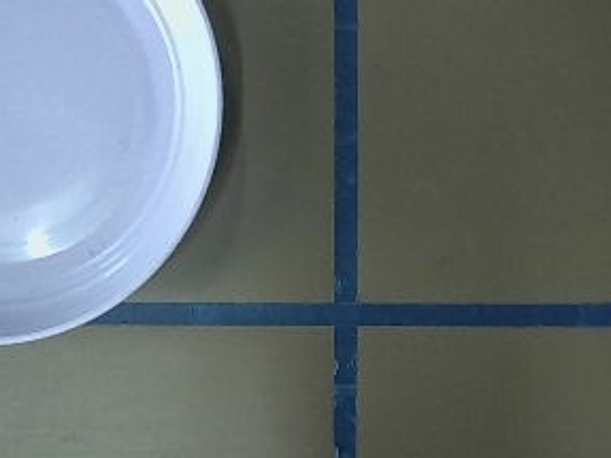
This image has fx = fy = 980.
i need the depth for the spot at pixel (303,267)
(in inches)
16.6in
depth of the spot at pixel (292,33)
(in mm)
416mm
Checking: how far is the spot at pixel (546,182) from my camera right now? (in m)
0.423m
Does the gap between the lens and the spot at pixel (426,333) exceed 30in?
no
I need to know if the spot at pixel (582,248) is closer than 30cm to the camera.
no
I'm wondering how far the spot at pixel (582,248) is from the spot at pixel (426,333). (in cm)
7.4cm
